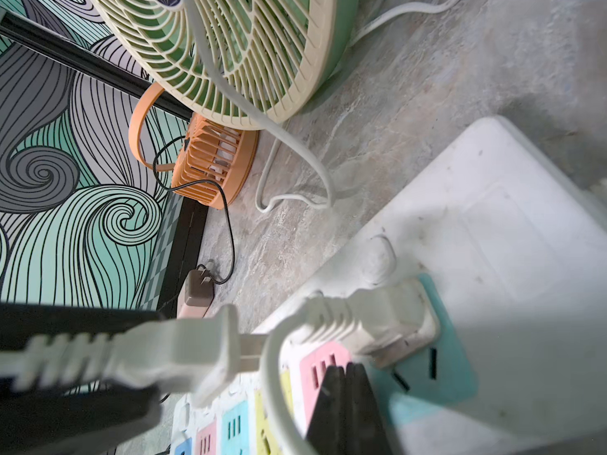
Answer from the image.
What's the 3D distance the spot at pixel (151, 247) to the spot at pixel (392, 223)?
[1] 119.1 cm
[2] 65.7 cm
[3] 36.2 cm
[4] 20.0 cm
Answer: 2
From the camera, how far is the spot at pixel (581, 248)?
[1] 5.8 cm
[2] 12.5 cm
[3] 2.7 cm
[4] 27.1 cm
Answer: 1
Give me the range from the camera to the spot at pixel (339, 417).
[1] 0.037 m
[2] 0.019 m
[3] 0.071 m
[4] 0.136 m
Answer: 3
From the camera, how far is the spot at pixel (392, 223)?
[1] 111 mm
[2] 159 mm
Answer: 1
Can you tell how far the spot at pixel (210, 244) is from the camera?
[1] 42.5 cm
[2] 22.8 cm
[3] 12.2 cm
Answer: 1
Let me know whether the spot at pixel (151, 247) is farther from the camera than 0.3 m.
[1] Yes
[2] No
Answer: 1
